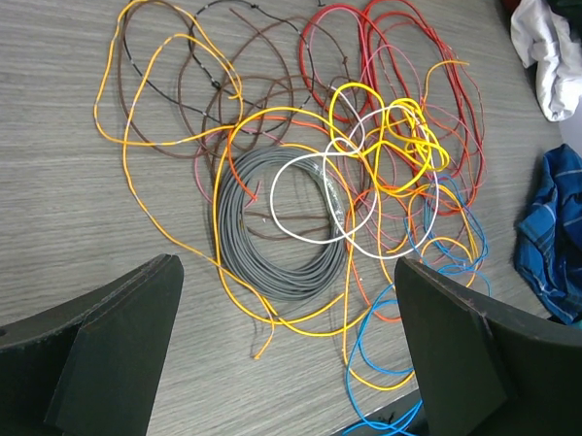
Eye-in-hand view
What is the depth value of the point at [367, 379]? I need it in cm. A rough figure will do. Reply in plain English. The distance from the camera to the point at [367, 379] is 32 cm.
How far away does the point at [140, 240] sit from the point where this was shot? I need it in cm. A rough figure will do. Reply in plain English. The camera sees the point at [140, 240] at a depth of 25 cm.
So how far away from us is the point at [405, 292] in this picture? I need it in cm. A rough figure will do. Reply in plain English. The point at [405, 292] has a depth from the camera of 13 cm.
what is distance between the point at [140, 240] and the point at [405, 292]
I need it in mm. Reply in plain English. Taking depth into account, the point at [140, 240] and the point at [405, 292] are 178 mm apart.
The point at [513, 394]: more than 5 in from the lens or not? No
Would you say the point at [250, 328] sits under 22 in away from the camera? Yes
